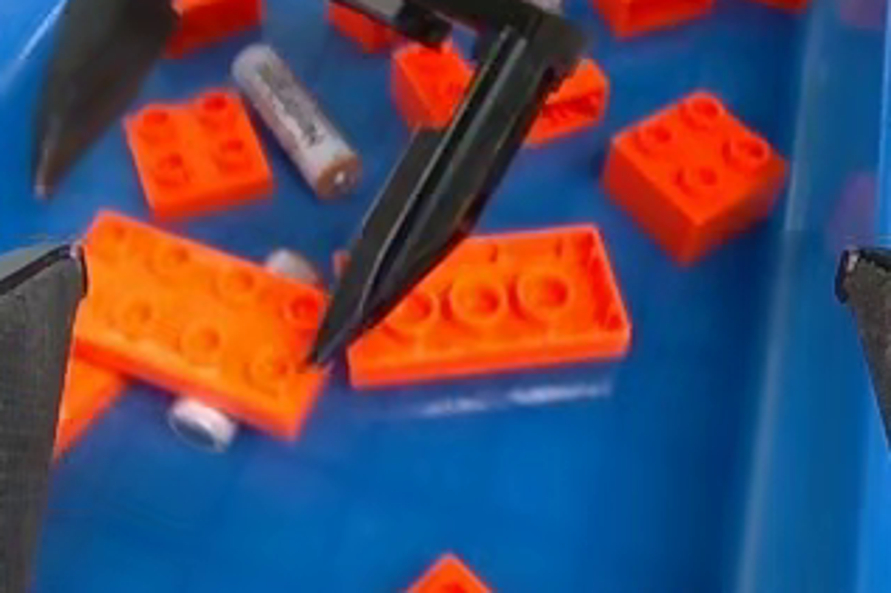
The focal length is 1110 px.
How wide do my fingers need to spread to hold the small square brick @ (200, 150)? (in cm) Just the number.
3.1
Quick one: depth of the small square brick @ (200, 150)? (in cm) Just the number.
26.7
